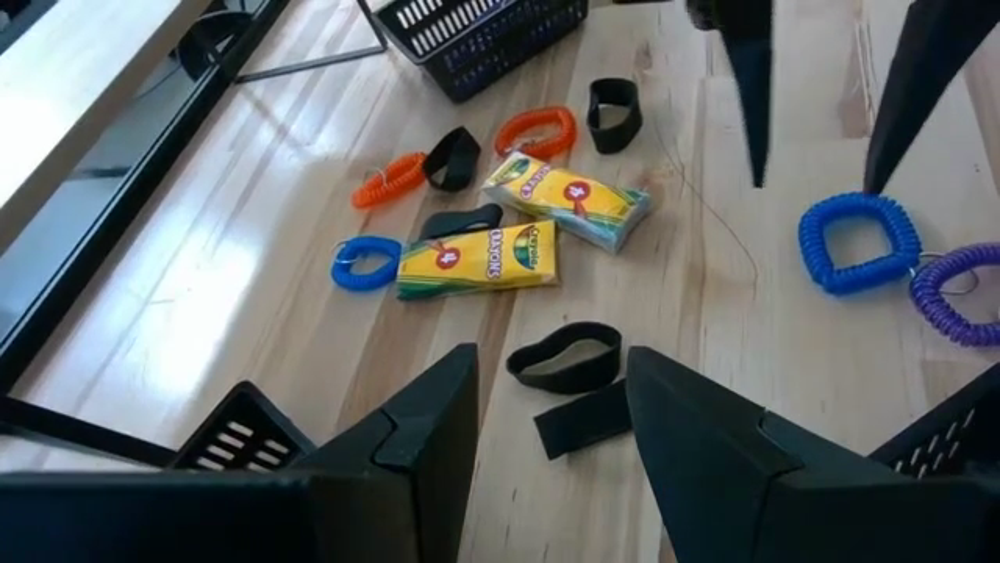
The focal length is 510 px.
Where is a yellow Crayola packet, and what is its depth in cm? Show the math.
Position in the image: (497, 258)
Endpoints: (399, 269), (555, 251)
Size in pixels = sqrt((555 - 399)**2 + (269 - 251)**2) = 157 px
Actual size ~ 9.4 cm
Depth = focal length * actual size / size in pixels = 510 * 9.4 / 157 = 30.5 cm
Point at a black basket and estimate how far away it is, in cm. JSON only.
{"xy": [466, 38], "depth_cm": 35.8}
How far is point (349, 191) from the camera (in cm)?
38.8
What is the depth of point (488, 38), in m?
0.368
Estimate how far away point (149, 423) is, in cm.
32.5
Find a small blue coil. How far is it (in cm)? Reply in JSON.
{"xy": [849, 280], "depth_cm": 22.3}
